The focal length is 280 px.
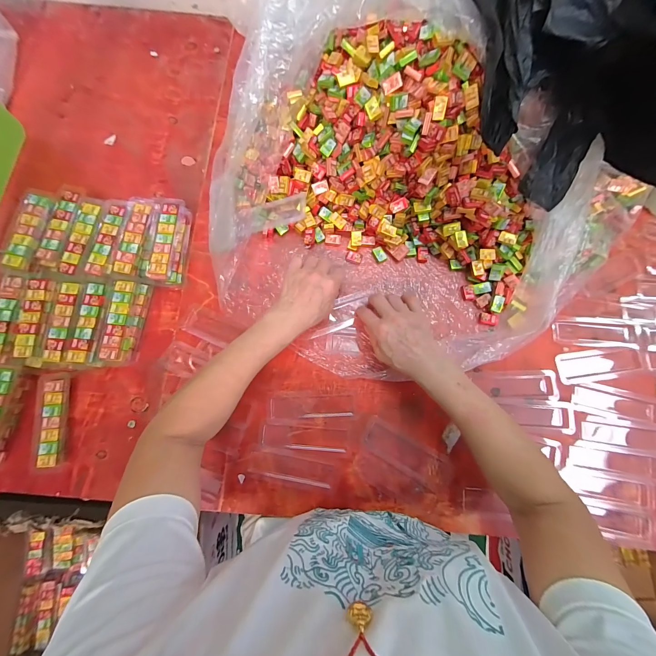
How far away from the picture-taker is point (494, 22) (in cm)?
32.9

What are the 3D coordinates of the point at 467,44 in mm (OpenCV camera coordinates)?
(183, -372, 373)

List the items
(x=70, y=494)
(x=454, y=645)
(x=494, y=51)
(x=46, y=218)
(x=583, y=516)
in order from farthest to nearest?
(x=46, y=218), (x=70, y=494), (x=494, y=51), (x=583, y=516), (x=454, y=645)

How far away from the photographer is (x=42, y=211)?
0.463 metres

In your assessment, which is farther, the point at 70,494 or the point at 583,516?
the point at 70,494

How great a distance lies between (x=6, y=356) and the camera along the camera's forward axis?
42.7 cm

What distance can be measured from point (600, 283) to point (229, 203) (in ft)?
2.024

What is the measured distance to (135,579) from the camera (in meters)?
0.209

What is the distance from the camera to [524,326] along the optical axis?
1.458ft

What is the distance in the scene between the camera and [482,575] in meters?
0.251

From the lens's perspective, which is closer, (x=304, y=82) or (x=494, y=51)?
(x=494, y=51)

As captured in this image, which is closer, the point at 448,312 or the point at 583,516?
the point at 583,516

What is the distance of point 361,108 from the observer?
0.410 m

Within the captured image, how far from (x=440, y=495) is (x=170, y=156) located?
73.1cm

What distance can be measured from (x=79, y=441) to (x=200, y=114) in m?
0.602

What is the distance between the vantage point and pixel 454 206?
42.0cm

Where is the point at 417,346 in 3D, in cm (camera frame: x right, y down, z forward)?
(11.8, 2.5, 37.7)

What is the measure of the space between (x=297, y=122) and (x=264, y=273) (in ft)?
0.801

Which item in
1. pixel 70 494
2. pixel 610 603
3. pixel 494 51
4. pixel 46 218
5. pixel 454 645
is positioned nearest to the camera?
pixel 454 645

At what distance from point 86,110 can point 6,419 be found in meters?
0.563

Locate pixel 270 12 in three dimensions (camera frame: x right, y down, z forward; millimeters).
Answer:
(-77, -418, 376)

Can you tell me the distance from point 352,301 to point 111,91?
621 mm

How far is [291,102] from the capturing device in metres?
0.460
